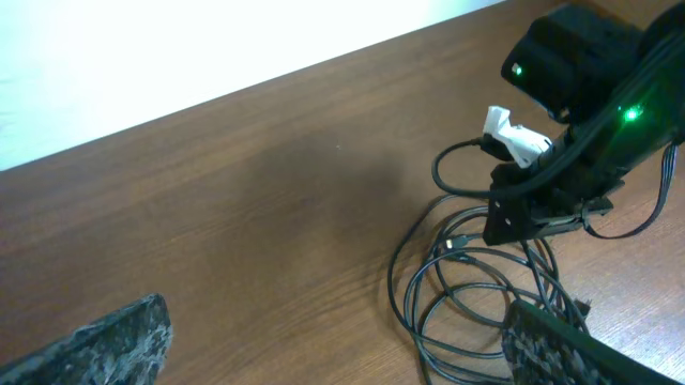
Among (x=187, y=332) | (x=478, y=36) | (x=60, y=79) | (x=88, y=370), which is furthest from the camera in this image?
(x=478, y=36)

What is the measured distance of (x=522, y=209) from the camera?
29.6 cm

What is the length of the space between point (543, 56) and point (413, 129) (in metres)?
0.317

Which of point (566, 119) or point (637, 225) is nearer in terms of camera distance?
point (566, 119)

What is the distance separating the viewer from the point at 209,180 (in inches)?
20.47

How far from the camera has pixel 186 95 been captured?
0.578 m

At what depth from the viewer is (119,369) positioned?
0.243 ft

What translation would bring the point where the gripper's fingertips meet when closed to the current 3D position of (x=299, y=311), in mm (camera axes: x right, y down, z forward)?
(-53, 111, 328)

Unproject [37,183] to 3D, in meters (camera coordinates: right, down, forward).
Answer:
(-0.456, -0.015, 0.513)

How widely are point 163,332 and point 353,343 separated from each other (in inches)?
13.76

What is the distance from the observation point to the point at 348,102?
0.607 metres

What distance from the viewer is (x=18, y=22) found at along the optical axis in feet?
1.317

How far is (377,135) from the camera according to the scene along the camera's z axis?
1.867 ft

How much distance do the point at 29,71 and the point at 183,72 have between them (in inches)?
7.31

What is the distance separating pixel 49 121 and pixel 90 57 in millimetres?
124

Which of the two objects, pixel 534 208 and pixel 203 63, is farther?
pixel 203 63

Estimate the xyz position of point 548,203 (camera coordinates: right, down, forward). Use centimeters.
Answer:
(17.0, 0.9, 28.6)

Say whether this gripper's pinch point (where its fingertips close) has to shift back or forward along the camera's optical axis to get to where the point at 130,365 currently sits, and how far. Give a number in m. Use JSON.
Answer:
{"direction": "back", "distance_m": 0.017}

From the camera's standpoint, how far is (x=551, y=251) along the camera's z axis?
1.516 ft

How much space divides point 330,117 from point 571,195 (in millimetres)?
396

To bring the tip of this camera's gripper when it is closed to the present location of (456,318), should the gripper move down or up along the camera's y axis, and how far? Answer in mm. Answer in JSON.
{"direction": "down", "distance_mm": 118}

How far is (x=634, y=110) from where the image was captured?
21.5 centimetres

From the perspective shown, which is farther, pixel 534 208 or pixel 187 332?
pixel 187 332

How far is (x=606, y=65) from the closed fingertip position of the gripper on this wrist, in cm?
25.7

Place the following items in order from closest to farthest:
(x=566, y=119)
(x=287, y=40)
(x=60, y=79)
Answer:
(x=566, y=119) < (x=60, y=79) < (x=287, y=40)

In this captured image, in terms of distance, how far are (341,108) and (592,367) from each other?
56.6 centimetres

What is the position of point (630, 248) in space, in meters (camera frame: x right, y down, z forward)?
(0.395, 0.076, 0.471)
